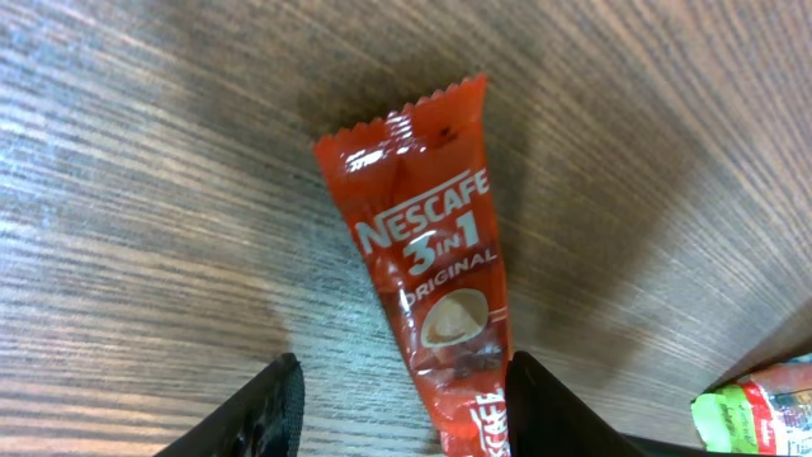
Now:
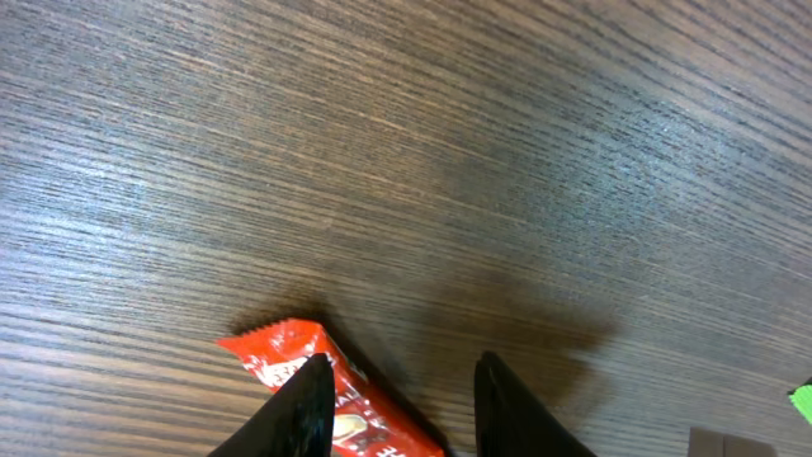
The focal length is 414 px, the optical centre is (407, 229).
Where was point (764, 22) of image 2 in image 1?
[774, 72]
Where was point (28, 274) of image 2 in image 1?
out of view
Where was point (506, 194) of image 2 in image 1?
[546, 212]
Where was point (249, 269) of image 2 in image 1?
[232, 291]
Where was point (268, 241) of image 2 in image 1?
[269, 253]
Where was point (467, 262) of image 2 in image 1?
hidden
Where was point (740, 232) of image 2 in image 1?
[704, 262]
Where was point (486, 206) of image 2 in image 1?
[524, 223]
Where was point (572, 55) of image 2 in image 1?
[640, 71]
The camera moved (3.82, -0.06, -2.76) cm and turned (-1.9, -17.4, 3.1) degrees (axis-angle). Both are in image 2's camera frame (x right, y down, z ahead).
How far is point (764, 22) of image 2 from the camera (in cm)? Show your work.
In image 1: (774, 72)
Lens distortion: small
With the camera's turn undone = (774, 72) rotated by (1.9, 17.4, -3.1) degrees = (1090, -53)
Parallax in x = 1090 - 764 = 326 px
Pixels from centre = 1090 - 407 = 683 px
Depth = (focal length * move right - pixels from centre * move ahead) / parallax = (414 * 3.82 - 683 * (-2.76)) / 326 = (1581.48 - (-1885.08)) / 326 = 3466.56 / 326 = 10.6 cm
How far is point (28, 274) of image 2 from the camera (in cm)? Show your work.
In image 1: out of view, so can't triangulate
Estimated depth: about 11.2 cm
